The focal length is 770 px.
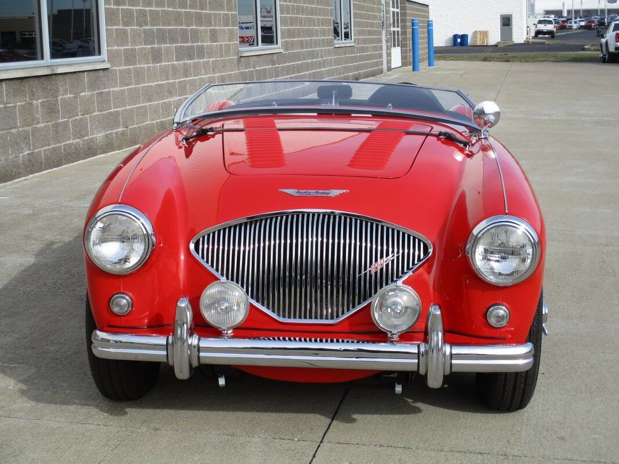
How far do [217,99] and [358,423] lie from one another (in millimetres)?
2206

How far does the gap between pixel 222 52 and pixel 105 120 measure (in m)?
3.45

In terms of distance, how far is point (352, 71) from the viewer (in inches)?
807

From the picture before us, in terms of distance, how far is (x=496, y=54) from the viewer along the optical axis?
39.6m

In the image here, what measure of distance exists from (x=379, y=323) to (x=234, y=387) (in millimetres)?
870

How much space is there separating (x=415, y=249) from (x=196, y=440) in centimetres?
106

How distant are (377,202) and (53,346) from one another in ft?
6.05

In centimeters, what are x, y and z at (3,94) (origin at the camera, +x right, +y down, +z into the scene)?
(-292, -131, 738)

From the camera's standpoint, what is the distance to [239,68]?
42.1 feet

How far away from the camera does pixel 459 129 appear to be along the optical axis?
382 centimetres

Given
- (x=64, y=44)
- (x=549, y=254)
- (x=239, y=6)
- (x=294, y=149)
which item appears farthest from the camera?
(x=239, y=6)

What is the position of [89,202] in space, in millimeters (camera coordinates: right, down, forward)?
(-1911, -254, 6703)

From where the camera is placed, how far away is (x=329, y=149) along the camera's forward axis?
3.31 meters

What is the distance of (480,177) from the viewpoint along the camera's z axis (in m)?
3.08

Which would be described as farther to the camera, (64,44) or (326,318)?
(64,44)

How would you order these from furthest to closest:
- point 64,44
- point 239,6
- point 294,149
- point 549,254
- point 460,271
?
point 239,6 → point 64,44 → point 549,254 → point 294,149 → point 460,271

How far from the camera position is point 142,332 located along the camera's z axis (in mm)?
2824

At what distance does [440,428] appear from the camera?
9.58 feet

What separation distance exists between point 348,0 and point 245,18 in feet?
25.7

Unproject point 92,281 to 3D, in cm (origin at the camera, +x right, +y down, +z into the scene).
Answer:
(-80, 18, 286)

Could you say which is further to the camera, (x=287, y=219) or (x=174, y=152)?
(x=174, y=152)

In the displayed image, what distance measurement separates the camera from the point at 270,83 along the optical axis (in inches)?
179

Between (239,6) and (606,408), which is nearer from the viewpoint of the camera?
(606,408)
